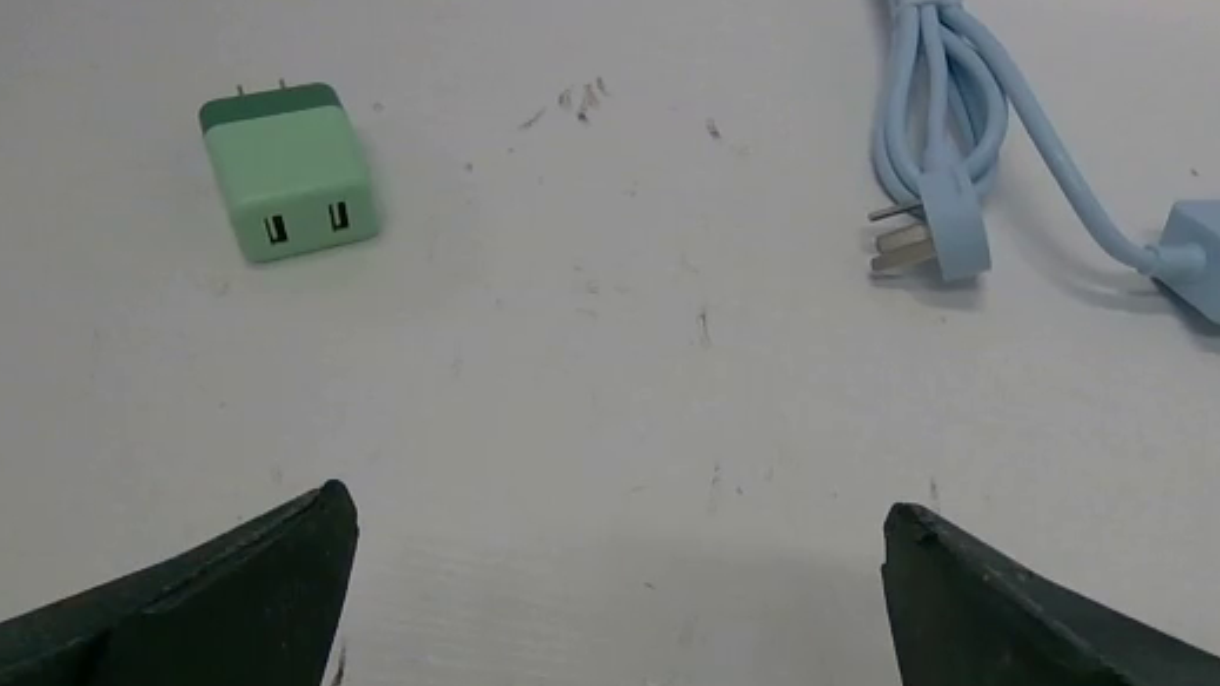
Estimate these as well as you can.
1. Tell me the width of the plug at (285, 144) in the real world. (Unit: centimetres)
Close to 4.1 centimetres.
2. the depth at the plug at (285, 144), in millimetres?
It's roughly 268 millimetres from the lens.
